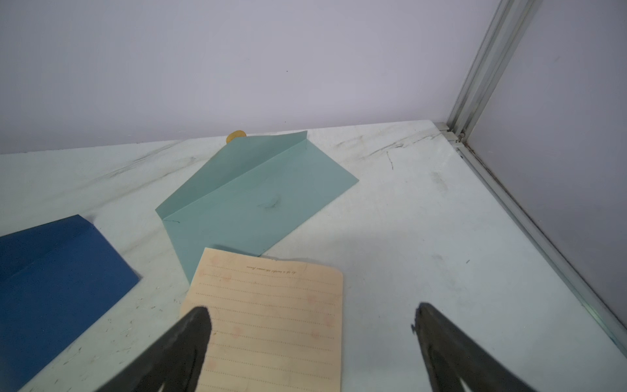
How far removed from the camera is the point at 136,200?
0.923 feet

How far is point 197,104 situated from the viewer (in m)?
0.350

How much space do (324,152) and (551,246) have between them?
287 mm

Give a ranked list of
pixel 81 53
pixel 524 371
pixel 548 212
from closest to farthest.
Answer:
pixel 524 371, pixel 548 212, pixel 81 53

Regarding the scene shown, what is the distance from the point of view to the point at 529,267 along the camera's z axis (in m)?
0.216

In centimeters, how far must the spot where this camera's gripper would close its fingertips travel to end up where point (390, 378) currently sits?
12.0

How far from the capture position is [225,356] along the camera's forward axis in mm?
174

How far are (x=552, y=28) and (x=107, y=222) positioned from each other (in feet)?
1.829

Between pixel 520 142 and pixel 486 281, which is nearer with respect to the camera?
pixel 486 281

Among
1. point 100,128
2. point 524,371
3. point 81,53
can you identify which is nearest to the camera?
point 524,371

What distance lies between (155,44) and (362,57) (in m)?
0.287

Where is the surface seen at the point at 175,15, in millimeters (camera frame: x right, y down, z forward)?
(-168, -204, 274)

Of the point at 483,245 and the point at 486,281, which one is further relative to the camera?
the point at 483,245

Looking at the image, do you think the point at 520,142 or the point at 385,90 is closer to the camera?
the point at 520,142

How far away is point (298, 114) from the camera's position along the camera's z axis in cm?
37.6

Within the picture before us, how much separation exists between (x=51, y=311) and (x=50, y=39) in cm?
30.8

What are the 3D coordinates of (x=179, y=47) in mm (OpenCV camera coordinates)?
(-177, -182, 297)

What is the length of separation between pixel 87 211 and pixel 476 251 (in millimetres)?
450

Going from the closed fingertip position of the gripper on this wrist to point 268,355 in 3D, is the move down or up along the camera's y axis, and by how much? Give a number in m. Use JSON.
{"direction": "down", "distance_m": 0.071}

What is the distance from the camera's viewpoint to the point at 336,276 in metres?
0.213

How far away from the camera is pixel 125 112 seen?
0.347 metres

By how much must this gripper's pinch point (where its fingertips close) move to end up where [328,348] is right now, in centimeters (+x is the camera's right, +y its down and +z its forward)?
(1.4, 6.6, 8.1)

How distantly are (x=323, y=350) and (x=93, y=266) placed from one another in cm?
24.2

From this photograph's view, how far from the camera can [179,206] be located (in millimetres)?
266

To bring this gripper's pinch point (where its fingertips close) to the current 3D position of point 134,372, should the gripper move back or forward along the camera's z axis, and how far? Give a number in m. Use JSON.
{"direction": "back", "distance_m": 0.033}

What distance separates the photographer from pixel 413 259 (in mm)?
222

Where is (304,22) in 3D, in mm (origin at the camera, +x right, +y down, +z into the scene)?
(-7, -209, 290)
